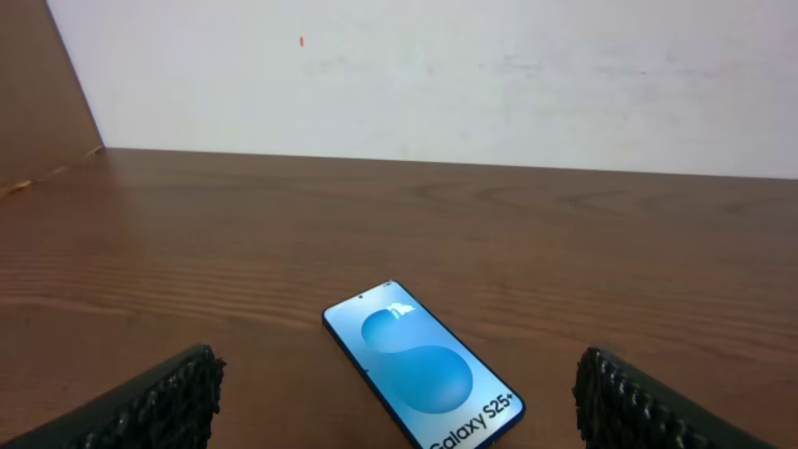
* **fingertips → the phone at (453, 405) (centimetres):** 18.7
